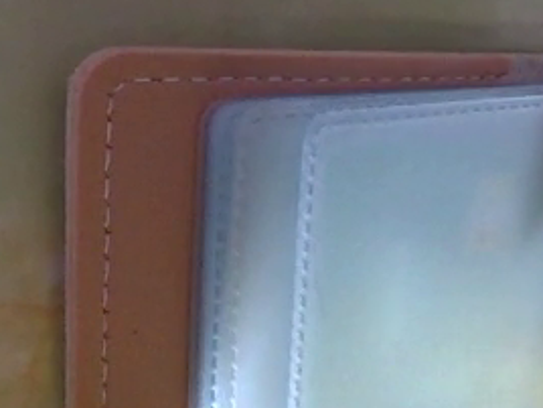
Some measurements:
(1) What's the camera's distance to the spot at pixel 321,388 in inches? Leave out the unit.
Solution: 3.7
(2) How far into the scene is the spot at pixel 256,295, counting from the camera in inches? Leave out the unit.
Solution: 3.5
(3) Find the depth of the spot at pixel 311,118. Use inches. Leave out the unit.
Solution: 3.4
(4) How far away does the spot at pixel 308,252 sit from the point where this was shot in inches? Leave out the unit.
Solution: 3.5
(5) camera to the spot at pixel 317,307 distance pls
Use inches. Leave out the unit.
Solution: 3.6
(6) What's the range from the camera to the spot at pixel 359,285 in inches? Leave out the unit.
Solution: 3.7
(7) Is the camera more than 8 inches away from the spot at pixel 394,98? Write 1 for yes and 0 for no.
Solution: 0
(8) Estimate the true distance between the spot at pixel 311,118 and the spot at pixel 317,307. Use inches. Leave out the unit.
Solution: 0.9
